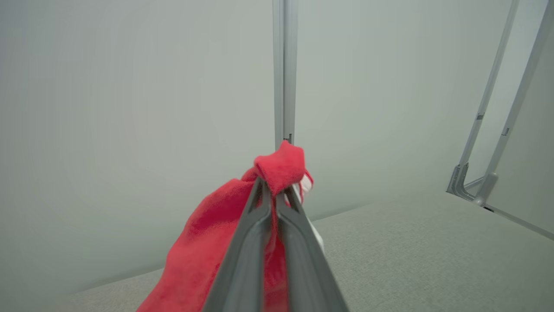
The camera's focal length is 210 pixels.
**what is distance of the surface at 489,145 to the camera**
Approximately 101.2 cm.

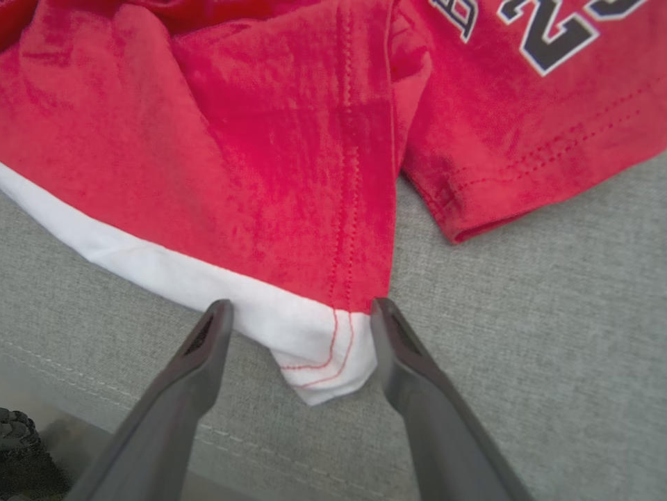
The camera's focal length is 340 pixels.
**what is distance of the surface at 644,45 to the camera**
Approximately 9.4 cm.

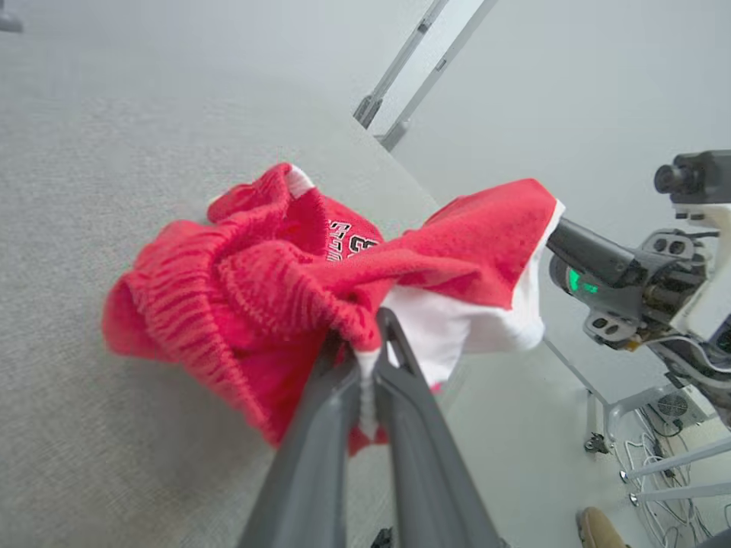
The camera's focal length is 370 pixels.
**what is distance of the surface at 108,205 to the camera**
Approximately 23.4 cm.

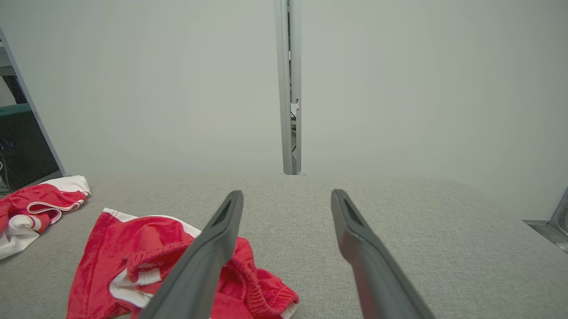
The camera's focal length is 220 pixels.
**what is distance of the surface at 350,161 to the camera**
Approximately 76.2 cm.

